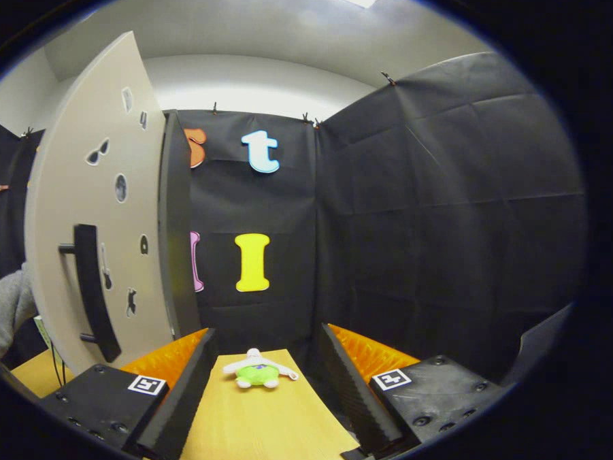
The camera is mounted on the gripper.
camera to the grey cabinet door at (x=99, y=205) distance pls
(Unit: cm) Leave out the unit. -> 13.9
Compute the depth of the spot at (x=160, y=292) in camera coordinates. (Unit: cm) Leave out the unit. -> 30.7
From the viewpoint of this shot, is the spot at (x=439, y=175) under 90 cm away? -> Yes.
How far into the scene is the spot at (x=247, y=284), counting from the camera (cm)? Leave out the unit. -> 81.5
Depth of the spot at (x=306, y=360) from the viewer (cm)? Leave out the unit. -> 91.7
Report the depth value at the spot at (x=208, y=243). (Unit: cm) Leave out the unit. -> 75.6
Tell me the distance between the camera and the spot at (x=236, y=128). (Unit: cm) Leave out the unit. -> 82.2
